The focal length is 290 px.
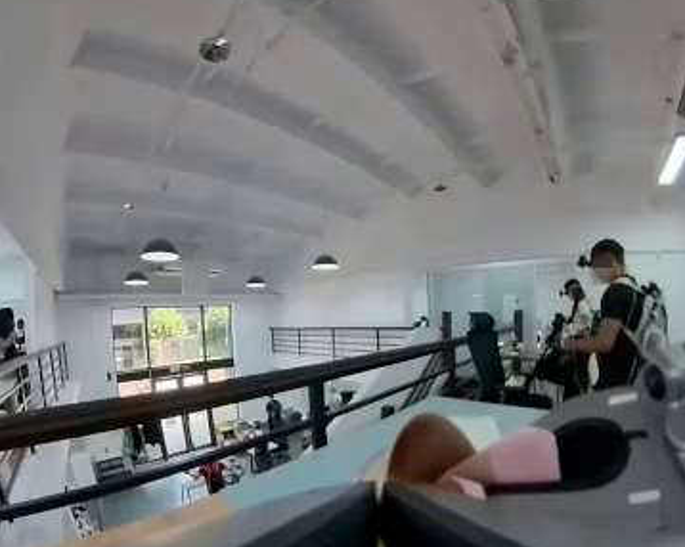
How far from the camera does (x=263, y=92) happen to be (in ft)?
11.130

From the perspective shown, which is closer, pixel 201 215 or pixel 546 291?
pixel 546 291

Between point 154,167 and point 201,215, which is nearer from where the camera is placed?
point 154,167

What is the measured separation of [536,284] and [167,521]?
19.597 feet

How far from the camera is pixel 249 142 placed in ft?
14.230

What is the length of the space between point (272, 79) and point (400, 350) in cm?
333.9

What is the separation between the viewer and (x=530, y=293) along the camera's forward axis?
15.717ft

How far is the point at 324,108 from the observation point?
3744 millimetres

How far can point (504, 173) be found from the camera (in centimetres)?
496.9

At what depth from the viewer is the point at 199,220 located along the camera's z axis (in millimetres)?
6441

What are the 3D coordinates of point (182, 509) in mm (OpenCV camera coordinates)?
(-432, 572, 537)

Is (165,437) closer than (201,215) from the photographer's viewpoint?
No

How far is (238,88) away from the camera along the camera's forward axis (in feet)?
10.765

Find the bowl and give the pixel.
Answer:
(421, 446)

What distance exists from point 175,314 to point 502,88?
802.0cm

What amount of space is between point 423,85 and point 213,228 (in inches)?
221.01

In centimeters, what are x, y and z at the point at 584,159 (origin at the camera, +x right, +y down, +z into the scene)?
(376.8, -204.8, 374.2)

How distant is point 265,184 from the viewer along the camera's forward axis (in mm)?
5318
